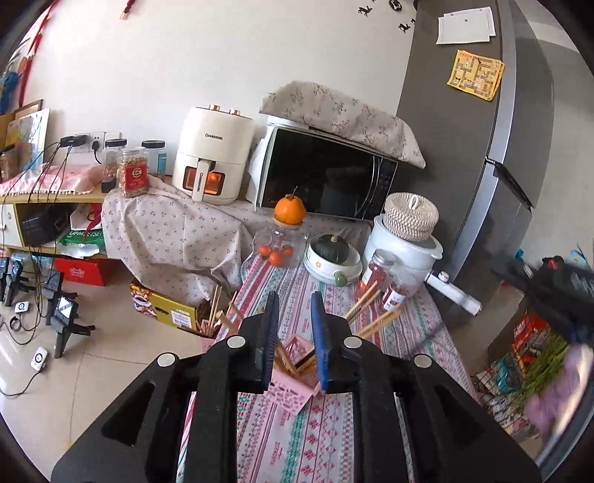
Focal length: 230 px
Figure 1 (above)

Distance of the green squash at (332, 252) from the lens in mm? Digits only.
615
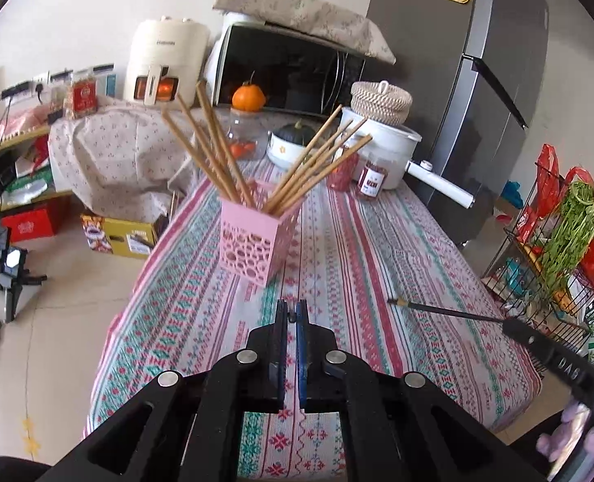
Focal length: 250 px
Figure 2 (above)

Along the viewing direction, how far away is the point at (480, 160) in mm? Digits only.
772
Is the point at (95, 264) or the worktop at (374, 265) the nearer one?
worktop at (374, 265)
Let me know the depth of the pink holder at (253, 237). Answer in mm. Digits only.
274
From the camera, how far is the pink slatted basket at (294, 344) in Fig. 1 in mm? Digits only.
323
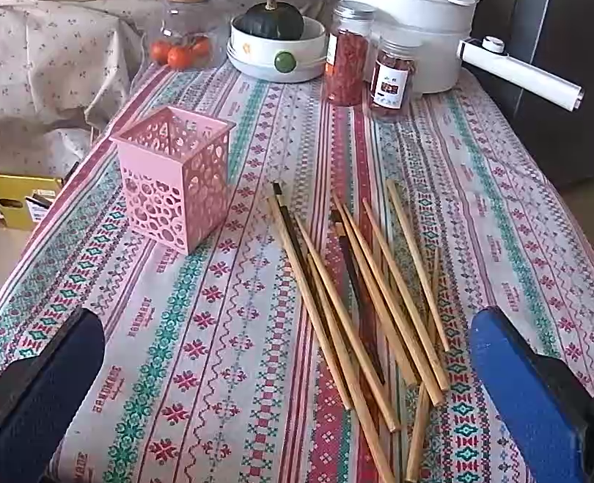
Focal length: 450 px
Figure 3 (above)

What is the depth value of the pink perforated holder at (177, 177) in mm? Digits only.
339
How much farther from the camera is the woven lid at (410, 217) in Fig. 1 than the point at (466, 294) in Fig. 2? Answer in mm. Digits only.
161
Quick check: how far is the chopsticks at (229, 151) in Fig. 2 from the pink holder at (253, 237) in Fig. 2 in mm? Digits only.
98
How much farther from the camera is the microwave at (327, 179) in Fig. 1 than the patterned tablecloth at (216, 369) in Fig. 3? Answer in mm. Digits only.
388
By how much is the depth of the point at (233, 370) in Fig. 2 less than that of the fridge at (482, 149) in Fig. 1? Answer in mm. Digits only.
475
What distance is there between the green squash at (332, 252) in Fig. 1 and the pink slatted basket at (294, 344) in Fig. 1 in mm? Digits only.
334
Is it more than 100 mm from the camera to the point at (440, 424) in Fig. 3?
Yes
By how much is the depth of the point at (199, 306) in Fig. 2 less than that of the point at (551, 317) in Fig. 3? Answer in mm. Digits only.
106
